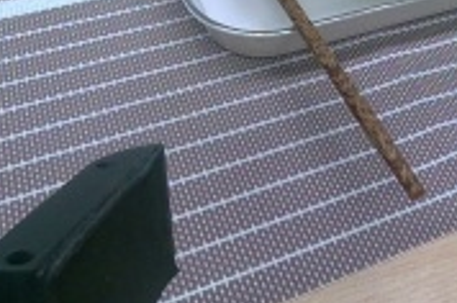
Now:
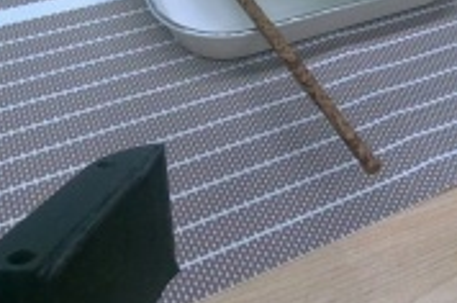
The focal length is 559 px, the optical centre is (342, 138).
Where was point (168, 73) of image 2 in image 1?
[200, 70]
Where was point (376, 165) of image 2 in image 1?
[416, 183]
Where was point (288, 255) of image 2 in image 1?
[319, 280]
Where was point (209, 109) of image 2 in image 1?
[241, 112]
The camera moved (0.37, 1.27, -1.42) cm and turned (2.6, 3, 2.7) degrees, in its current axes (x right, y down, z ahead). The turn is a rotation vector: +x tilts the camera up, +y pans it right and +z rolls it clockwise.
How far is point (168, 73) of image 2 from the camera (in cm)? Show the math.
Same point in image 1: (200, 70)
Lens distortion: small
With the camera's turn undone = (200, 70) rotated by (-2.6, -3, -2.7) degrees = (167, 102)
Shift in y = 102 - 73 = 29 px
Pixels from centre = 102 - 138 = -36 px
Depth = (focal length * move down - pixels from centre * move ahead) / shift = (559 * 1.27 - (-36) * (-1.42)) / 29 = (709.93 - 51.12) / 29 = 658.81 / 29 = 22.7 cm
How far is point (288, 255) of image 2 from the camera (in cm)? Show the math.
Same point in image 1: (319, 280)
Lens distortion: small
With the camera's turn undone = (319, 280) rotated by (-2.6, -3, -2.7) degrees = (297, 309)
Shift in y = 309 - 255 = 54 px
Pixels from centre = 309 - 138 = 171 px
Depth = (focal length * move down - pixels from centre * move ahead) / shift = (559 * 1.27 - 171 * (-1.42)) / 54 = (709.93 - (-242.82)) / 54 = 952.75 / 54 = 17.6 cm
